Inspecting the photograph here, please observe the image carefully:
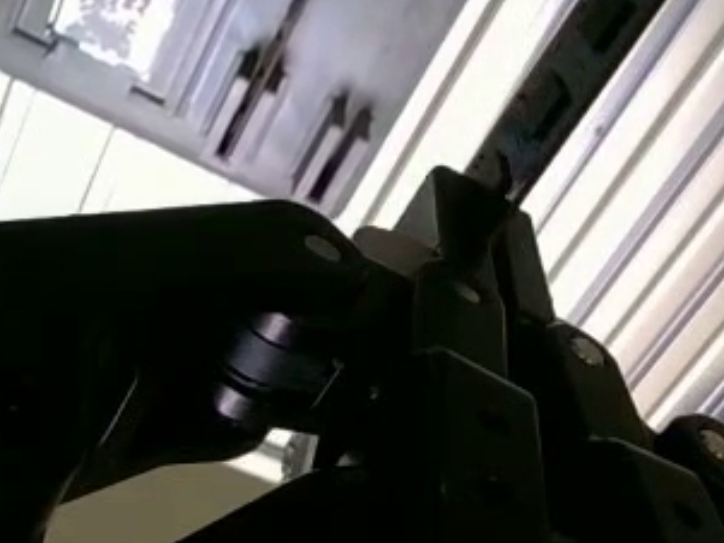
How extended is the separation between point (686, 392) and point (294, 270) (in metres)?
0.350

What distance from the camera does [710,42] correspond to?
1.102 feet

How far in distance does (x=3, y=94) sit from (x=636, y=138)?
0.235 metres

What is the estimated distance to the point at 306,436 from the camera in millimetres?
109

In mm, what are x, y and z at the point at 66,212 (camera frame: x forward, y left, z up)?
(380, 115, 23)

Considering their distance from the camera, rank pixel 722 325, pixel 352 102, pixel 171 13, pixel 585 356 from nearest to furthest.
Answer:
1. pixel 585 356
2. pixel 171 13
3. pixel 352 102
4. pixel 722 325

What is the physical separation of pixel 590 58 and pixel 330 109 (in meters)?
0.215

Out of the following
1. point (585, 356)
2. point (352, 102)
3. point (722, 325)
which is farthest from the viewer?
point (722, 325)

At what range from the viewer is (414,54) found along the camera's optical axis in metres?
0.338

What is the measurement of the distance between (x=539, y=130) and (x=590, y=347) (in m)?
0.041

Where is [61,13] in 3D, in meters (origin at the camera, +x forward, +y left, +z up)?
(0.325, 0.100, 0.087)

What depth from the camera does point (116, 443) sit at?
95mm

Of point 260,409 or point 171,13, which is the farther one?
point 171,13

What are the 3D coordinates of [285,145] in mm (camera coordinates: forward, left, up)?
(355, 28, 47)

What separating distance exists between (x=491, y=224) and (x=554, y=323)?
0.079 ft

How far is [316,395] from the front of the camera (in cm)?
10.8

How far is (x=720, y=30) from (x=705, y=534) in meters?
0.288

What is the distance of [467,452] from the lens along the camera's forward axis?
8.3cm

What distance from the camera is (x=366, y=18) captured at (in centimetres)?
33.2

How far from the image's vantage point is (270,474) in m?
0.453

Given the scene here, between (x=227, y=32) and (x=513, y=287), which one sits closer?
(x=513, y=287)

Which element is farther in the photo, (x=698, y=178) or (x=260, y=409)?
(x=698, y=178)

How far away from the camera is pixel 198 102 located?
0.345m
